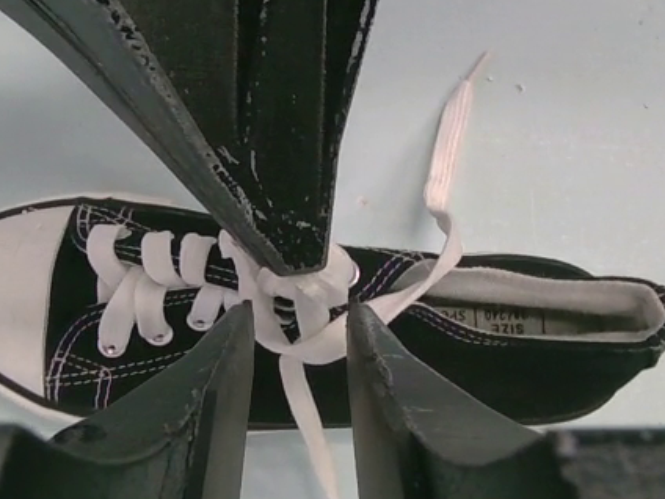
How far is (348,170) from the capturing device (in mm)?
260

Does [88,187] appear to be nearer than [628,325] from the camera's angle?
No

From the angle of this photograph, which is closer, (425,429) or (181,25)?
(425,429)

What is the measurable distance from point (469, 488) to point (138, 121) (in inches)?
3.75

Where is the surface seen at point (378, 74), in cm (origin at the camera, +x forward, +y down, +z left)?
(26.7, -7.6, -2.0)

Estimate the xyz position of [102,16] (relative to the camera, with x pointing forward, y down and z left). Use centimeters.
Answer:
(9.1, -3.5, 3.5)

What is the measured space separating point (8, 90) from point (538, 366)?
0.835 ft

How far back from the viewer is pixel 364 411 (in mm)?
108

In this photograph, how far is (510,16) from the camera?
0.269 m

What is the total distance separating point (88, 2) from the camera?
0.089 m

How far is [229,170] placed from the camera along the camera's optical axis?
0.117 meters

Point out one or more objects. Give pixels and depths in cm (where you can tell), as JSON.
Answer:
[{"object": "sneaker", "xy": [74, 327], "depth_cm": 20.9}, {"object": "laces", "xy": [168, 281]}]

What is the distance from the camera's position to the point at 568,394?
0.662 ft

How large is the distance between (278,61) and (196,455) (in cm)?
7.8

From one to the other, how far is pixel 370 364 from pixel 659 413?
0.180 m

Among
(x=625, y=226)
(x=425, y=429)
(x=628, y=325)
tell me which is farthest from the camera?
(x=625, y=226)

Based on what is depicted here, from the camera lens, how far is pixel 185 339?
0.211 m

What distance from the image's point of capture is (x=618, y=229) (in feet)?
0.820
